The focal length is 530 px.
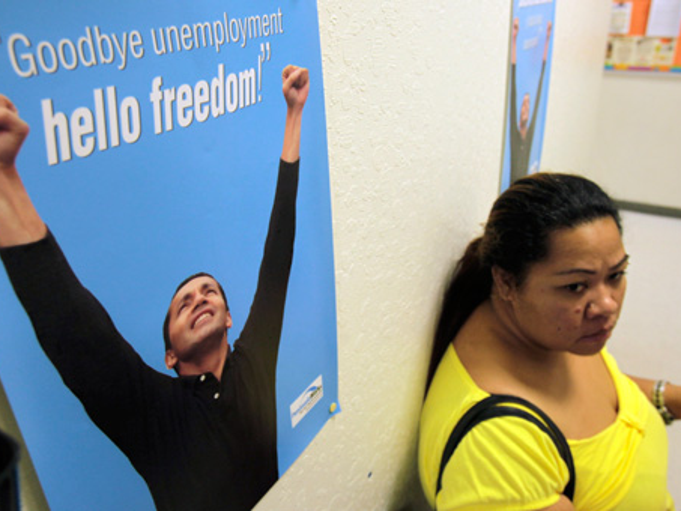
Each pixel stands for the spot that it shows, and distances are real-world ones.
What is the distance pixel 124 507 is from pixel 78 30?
1.26ft

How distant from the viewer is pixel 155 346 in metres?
0.47

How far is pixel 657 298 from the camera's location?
9.42 ft

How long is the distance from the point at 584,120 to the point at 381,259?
209 centimetres

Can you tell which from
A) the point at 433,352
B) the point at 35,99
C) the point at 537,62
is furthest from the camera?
the point at 537,62

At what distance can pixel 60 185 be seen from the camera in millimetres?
363

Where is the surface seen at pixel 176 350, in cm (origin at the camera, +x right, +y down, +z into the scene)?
(-15, 9, 49)

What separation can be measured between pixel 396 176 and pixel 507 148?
2.12 feet

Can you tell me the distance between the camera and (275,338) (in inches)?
24.4

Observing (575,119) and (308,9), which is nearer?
(308,9)

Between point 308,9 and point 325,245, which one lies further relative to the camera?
point 325,245

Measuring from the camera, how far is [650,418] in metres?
1.18

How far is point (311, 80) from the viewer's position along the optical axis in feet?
1.88

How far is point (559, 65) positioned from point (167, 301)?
168 centimetres

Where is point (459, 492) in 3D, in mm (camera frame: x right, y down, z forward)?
(209, 416, 915)

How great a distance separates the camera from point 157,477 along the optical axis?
1.62ft

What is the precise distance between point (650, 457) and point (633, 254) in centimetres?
268

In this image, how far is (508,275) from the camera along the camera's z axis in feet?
3.39

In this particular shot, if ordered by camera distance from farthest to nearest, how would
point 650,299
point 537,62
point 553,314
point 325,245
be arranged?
1. point 650,299
2. point 537,62
3. point 553,314
4. point 325,245

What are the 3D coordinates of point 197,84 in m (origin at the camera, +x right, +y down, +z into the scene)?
(-0.12, -0.14, 0.44)

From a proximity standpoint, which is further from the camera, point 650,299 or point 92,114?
point 650,299

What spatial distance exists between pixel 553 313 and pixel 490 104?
494 mm

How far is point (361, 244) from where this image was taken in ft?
2.48
